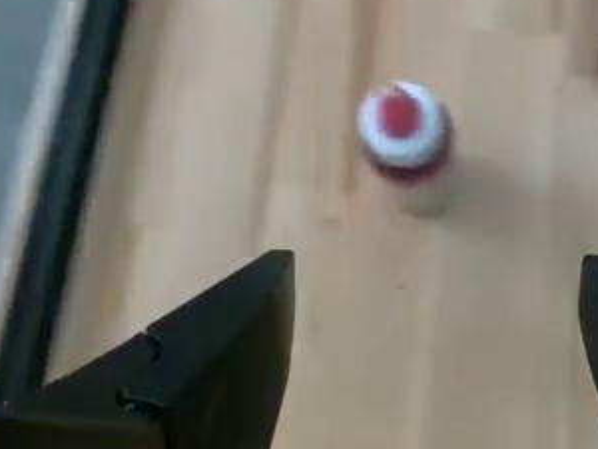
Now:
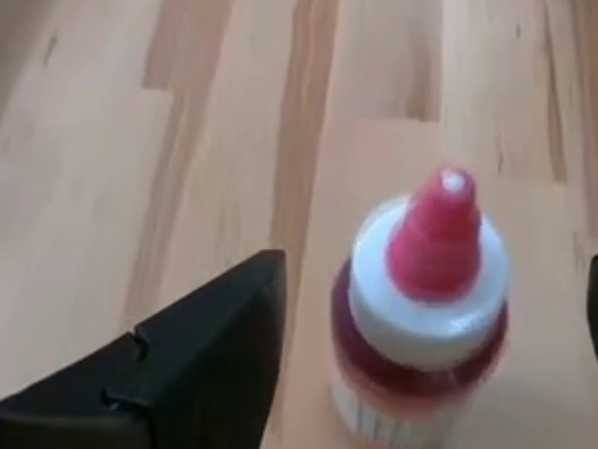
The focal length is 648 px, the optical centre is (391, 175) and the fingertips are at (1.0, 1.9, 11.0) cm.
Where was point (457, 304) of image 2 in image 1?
[415, 141]
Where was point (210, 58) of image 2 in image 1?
out of view
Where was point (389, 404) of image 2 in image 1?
[395, 185]
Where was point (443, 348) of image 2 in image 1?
[412, 159]
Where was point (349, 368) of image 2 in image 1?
[375, 167]
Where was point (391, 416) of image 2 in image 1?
[399, 189]
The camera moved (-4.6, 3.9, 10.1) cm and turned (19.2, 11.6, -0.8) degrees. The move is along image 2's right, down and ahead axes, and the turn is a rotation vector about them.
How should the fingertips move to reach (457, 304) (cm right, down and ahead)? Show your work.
Match in image 1: (415, 141)
Lens distortion: small
Corrected for the turn = (415, 141) rotated by (-19.2, -11.6, 0.8) degrees = (279, 364)
Disparity in x = 279 − 457 = -178 px
Pixels from centre = 279 − 391 = -112 px
Depth = (focal length × move right − pixels from centre × move ahead) / disparity = (648 × (-4.6) − (-112) × 10.1) / (-178) = (-2980.8 − (-1131.2)) / (-178) = -1849.6 / (-178) = 10.4 cm
Right of the camera = (x − centre x) × depth / focal length = (457 − 391) × 10.4 / 648 = 1.1 cm
Down from the camera = (y − centre y) × depth / focal length = (304 − 175) × 10.4 / 648 = 2.1 cm
Offset = (right, down, depth) − fingertips = (1.1, 2.1, 10.4) − (1.0, 1.9, 11.0) = (0.1, 0.2, -0.6) cm
Between the fingers? yes
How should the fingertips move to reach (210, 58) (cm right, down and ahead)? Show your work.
Match in image 1: out of view, so can't triangulate
Depth ≈ 25.2 cm
Right of the camera = (x − centre x) × depth / focal length = (210 − 391) × 25.2 / 648 = -7.0 cm
Down from the camera = (y − centre y) × depth / focal length = (58 − 175) × 25.2 / 648 = -4.5 cm
Offset = (right, down, depth) − fingertips = (-7.0, -4.5, 25.2) − (1.0, 1.9, 11.0) = (-8.0, -6.4, 14.2) cm
Between the fingers? no
